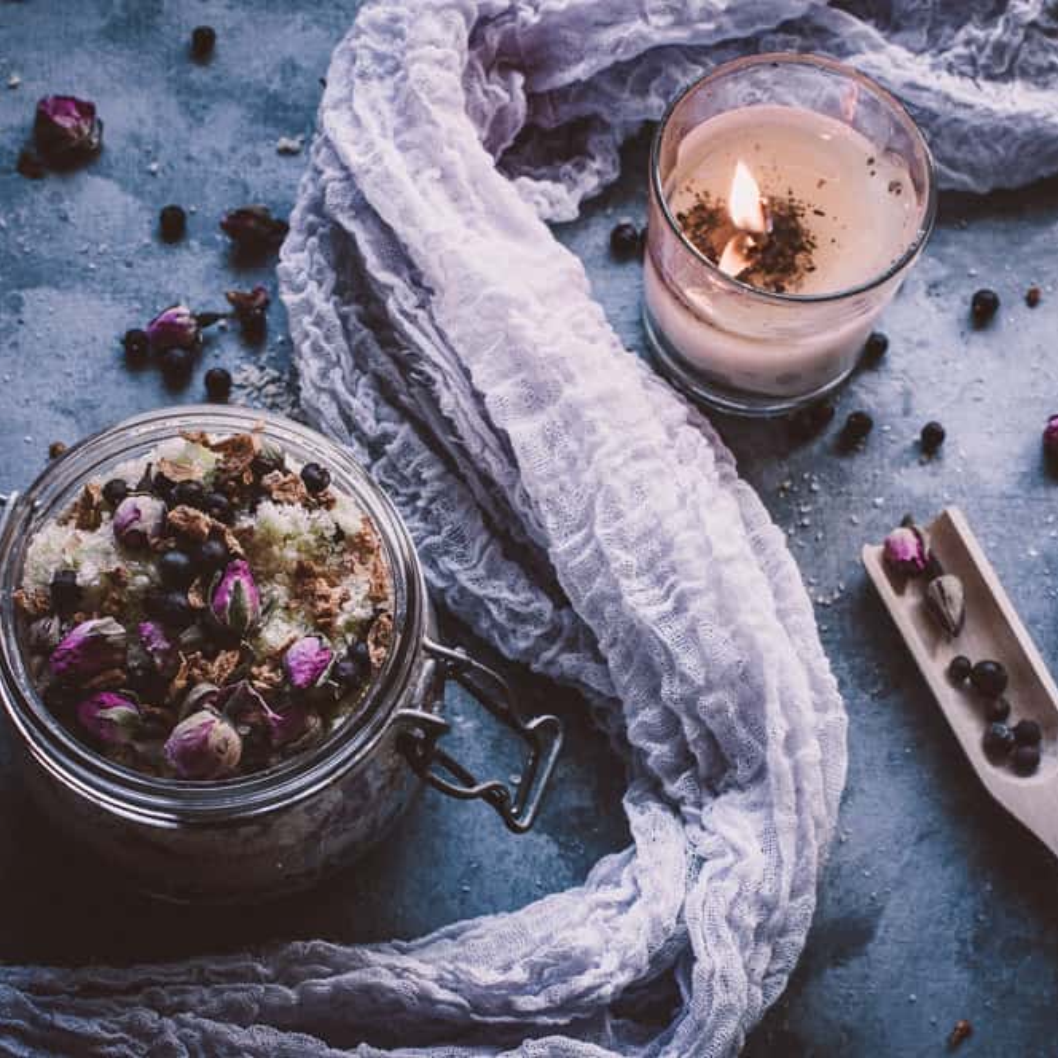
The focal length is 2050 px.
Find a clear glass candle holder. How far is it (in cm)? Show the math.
Pixel: (818, 193)
Edge pixels: (725, 410), (830, 59)
Size in the image = sqrt((830 - 725)^2 + (410 - 59)^2) = 366 px
True size ≈ 8.2 cm
Depth = focal length * true size / size in the image = 2050 * 8.2 / 366 = 45.9 cm
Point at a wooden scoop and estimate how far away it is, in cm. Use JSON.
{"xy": [1036, 703], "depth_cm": 46.3}
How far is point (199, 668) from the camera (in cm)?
37.4
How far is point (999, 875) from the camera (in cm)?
46.5
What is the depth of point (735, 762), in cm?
44.7
